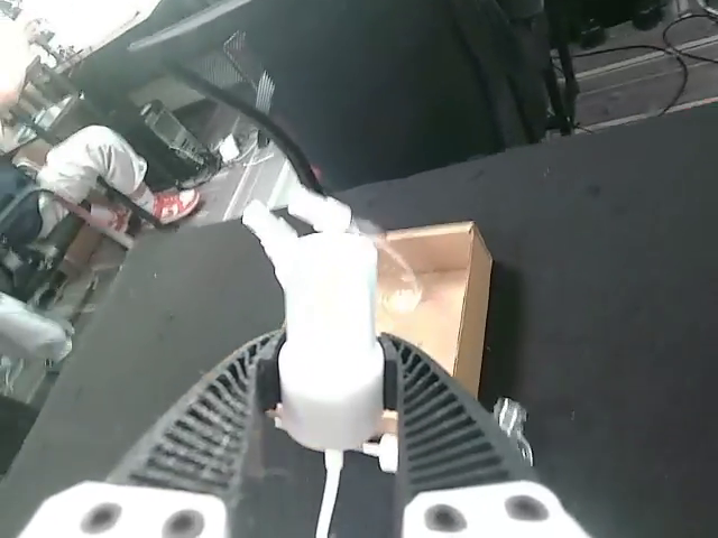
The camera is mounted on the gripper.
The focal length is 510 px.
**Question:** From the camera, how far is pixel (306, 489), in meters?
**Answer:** Close to 0.363 m.

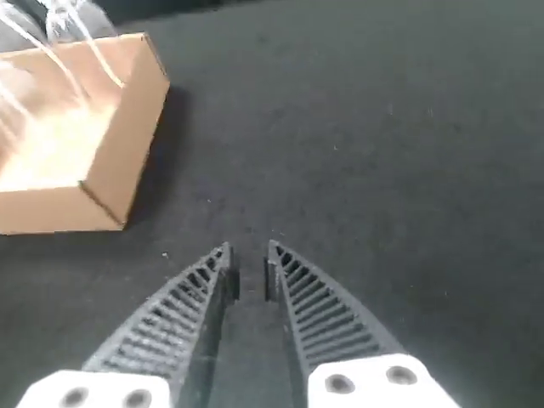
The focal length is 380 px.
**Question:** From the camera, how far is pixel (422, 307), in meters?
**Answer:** Close to 0.177 m.

